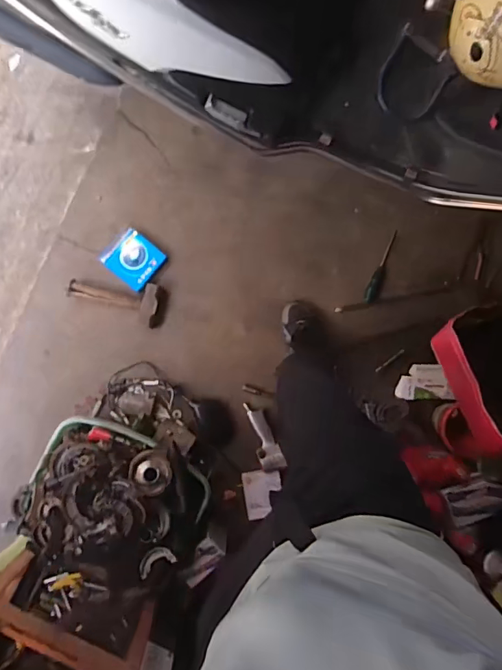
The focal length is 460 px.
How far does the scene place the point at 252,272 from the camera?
1.399 meters

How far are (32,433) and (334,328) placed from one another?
38.33 inches

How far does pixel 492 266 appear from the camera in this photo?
1507 mm

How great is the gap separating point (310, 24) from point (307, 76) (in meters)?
0.104

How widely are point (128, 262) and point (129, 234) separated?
0.272ft

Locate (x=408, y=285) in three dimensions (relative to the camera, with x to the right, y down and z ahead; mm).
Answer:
(498, -157, 1463)

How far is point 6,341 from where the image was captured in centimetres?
140.7

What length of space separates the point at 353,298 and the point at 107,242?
76.3 cm

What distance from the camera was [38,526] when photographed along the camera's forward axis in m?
1.144

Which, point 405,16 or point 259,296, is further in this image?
point 259,296

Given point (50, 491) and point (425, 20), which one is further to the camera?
point (425, 20)

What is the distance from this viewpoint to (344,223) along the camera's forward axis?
55.39 inches

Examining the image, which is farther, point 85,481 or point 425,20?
point 425,20

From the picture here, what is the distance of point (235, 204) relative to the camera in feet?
4.506

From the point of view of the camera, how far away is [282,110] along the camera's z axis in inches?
39.36

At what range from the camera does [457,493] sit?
1.229m

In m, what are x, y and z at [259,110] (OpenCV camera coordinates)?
(0.017, -0.479, 0.989)

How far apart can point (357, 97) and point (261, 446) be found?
37.67 inches

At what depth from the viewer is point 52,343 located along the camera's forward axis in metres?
1.383

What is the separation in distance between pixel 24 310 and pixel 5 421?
346mm

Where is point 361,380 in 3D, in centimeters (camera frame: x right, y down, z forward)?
(34.0, 14.0, 142.1)
